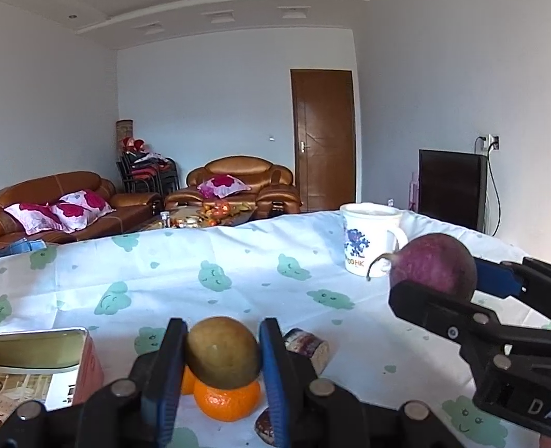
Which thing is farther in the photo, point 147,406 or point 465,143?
point 465,143

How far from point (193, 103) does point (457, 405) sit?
4.586 meters

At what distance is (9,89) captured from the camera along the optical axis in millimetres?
2043

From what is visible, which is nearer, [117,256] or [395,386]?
[395,386]

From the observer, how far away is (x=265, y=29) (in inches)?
156.48

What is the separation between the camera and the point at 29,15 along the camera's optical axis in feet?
6.823

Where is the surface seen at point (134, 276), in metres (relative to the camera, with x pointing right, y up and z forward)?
(-0.194, -0.072, 0.404)

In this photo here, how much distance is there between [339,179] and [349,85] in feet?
4.499

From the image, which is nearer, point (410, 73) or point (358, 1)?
point (410, 73)

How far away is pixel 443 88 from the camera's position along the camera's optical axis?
1.951 metres

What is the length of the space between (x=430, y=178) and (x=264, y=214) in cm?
185.7

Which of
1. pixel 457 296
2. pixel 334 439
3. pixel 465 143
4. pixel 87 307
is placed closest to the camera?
pixel 334 439

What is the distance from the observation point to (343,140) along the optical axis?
4.316 metres

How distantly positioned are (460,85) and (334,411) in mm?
2289

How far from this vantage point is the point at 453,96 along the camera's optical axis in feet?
5.980

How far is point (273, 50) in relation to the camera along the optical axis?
4046mm

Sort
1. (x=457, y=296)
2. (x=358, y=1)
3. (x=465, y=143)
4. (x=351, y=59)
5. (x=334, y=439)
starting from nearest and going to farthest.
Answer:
(x=334, y=439) < (x=457, y=296) < (x=465, y=143) < (x=358, y=1) < (x=351, y=59)

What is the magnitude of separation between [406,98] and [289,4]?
193.1 centimetres

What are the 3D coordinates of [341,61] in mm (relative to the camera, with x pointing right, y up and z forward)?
(1012, 2310, 4071)

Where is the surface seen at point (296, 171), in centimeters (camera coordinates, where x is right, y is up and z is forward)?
(30.2, 73.3, 439.8)

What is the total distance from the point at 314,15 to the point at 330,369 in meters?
4.485

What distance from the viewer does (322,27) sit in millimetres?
3959

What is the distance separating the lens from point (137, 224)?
289.2cm
